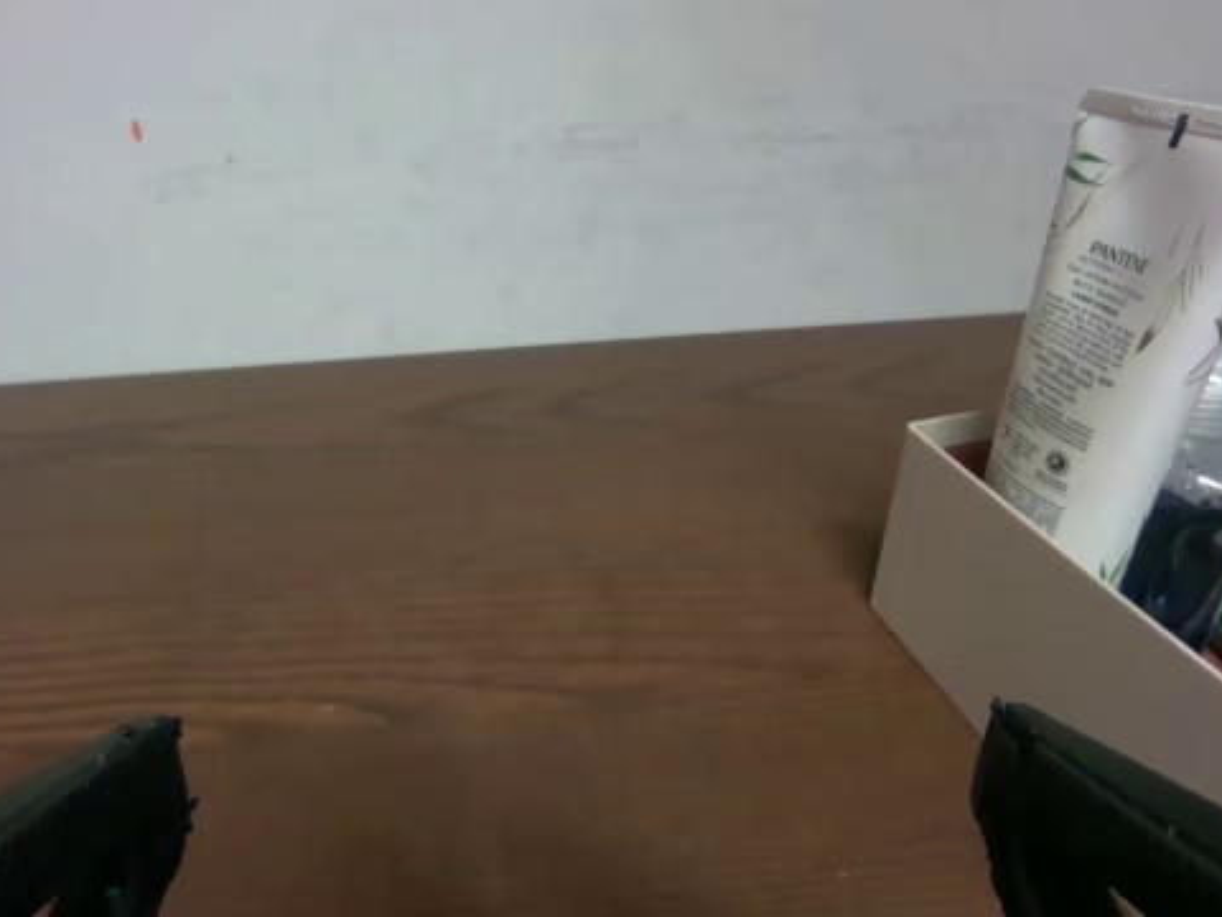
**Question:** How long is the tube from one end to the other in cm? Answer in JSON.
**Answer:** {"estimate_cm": 12.6}

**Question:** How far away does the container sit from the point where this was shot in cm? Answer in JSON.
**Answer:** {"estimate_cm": 27.1}

